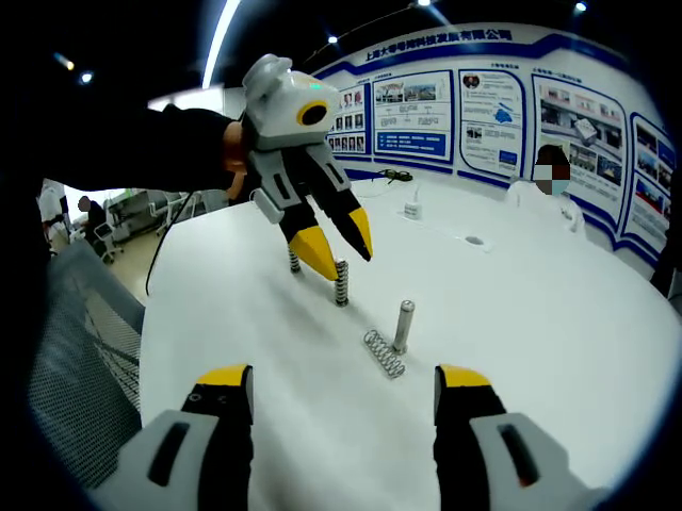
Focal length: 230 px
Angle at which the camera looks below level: 28°
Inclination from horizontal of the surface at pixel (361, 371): 0°
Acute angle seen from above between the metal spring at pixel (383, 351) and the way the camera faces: 22°
